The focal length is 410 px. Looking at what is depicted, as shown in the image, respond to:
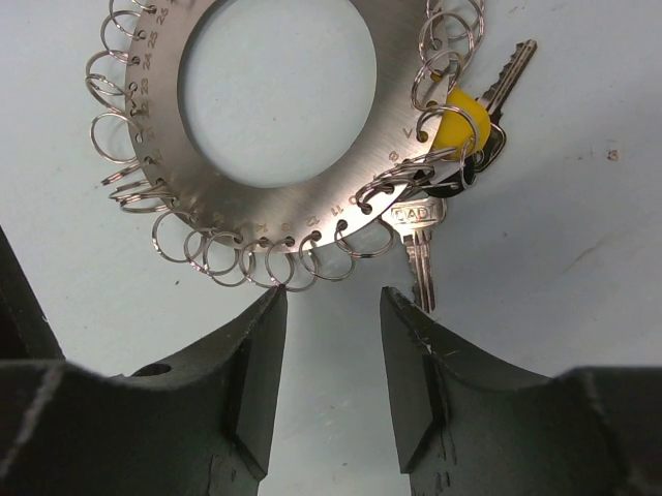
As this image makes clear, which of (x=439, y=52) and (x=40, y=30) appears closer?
(x=439, y=52)

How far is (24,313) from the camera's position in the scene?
0.668 feet

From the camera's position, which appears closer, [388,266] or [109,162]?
[388,266]

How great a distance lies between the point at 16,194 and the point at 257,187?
12.9 cm

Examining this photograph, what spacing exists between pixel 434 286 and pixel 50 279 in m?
0.183

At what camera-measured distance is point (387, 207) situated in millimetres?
157

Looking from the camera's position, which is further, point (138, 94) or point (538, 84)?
point (138, 94)

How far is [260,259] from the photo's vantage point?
0.570 feet

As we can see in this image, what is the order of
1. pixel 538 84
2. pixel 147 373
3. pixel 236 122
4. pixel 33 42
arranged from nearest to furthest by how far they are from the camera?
pixel 147 373, pixel 538 84, pixel 236 122, pixel 33 42

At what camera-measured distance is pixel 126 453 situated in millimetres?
44

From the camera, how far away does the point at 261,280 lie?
0.570 ft

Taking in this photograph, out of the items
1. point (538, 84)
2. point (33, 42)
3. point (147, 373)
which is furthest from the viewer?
point (33, 42)

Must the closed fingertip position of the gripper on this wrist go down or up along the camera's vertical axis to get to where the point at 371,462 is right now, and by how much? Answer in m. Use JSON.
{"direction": "down", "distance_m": 0.070}

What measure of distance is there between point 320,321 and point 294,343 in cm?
1.5

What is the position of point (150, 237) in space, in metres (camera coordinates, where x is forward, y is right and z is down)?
(0.185, -0.085, -0.006)

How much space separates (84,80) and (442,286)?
0.190m

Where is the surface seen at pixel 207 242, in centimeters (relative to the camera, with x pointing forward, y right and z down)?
(17.6, -5.6, -0.4)

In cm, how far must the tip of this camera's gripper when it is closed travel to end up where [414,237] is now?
4.0

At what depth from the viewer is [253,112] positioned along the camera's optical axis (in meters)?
0.173

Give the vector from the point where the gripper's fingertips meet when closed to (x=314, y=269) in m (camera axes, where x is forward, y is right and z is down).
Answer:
(0.020, -0.007, -0.009)

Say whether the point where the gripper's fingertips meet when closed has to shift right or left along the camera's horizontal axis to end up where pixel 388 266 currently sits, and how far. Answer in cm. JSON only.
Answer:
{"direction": "right", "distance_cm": 2.2}

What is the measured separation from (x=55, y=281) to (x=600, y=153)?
0.803 feet

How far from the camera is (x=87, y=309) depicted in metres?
0.192

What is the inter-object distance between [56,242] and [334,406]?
155 millimetres

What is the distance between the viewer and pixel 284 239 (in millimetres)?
168

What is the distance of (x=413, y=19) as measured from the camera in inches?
6.18

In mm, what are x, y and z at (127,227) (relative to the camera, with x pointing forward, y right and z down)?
(187, -97, -11)
